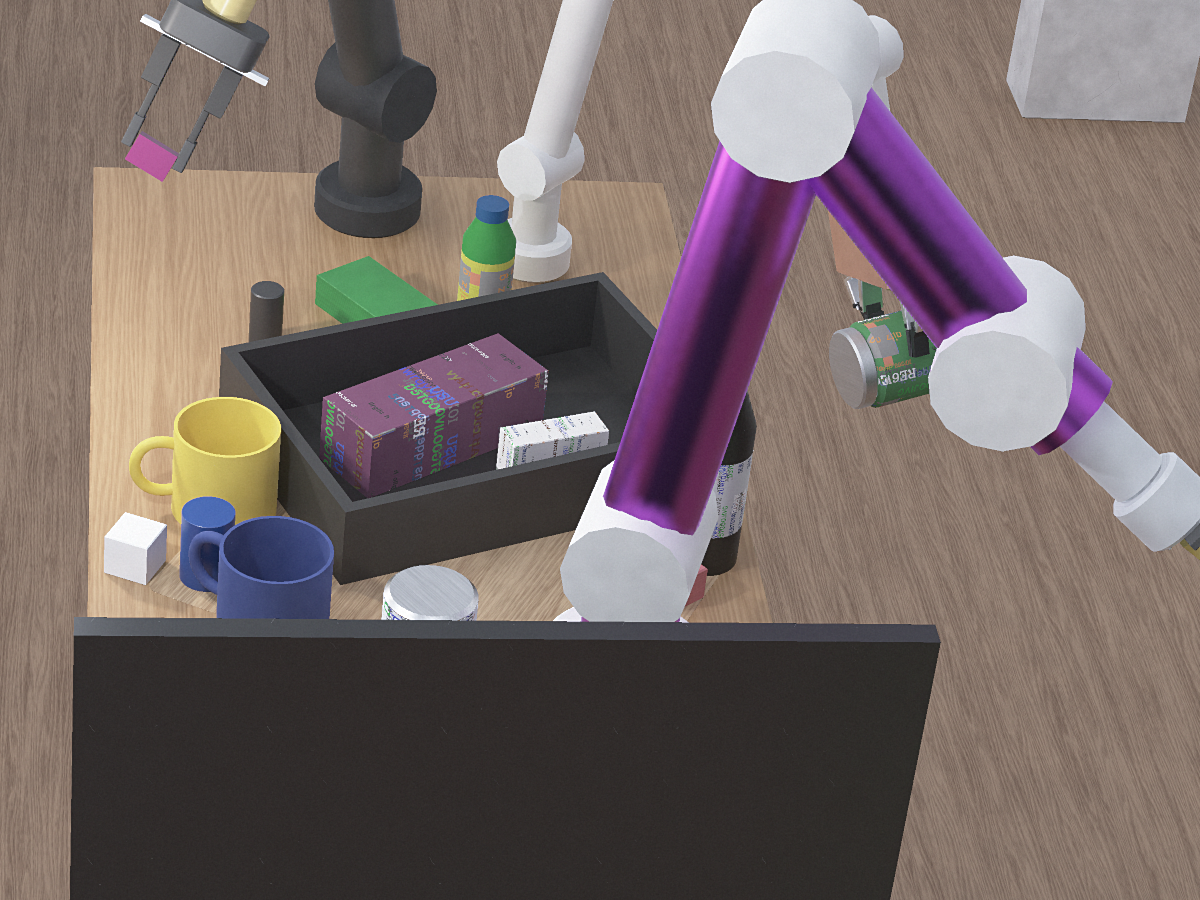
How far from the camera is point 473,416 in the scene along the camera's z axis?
9.795 feet

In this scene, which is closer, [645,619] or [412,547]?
[645,619]

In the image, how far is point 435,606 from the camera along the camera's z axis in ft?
8.718

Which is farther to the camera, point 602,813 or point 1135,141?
point 1135,141

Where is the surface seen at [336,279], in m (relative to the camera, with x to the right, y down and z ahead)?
(-0.244, -0.158, 3.177)

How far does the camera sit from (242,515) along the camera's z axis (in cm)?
287.7

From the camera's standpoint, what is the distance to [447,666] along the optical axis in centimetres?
231.6

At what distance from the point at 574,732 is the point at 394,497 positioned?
20.35 inches

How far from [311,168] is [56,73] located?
18.86 inches

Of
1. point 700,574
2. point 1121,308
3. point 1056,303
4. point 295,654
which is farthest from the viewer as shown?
point 1121,308

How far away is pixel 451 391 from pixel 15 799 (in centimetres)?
126.2

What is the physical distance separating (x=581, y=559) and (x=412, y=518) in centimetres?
23.9

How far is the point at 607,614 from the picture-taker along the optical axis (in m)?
2.679

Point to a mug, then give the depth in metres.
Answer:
(219, 457), 2.839 metres

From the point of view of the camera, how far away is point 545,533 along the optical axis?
2.931 meters

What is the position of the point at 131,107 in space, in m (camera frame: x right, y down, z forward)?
(-0.735, -0.537, 5.375)

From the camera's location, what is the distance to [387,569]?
112.79 inches

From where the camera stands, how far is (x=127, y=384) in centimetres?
306.1

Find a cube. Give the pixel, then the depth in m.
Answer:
(135, 548), 2.805 m
